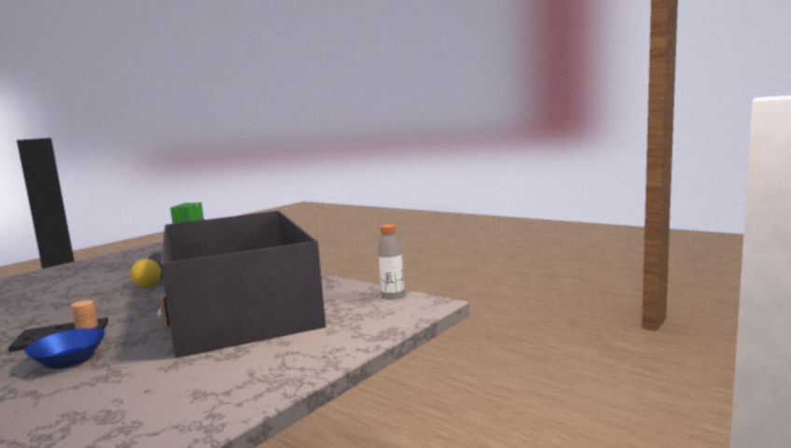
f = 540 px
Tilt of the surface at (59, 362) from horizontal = 51 degrees
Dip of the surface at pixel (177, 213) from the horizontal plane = 90 degrees
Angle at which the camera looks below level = 11 degrees
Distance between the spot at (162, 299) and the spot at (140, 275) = 29 cm
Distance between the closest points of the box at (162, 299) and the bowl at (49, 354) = 10 cm
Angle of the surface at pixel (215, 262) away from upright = 0 degrees
